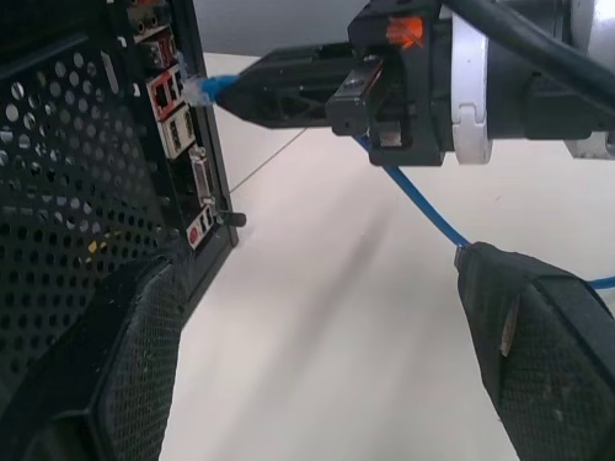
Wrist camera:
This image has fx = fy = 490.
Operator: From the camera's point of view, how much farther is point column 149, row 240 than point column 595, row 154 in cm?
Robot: Roughly 8.1 centimeters
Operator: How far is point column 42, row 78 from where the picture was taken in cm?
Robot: Roughly 16.5 centimeters
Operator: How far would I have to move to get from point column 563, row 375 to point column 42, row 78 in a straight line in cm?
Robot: Roughly 17.8 centimeters
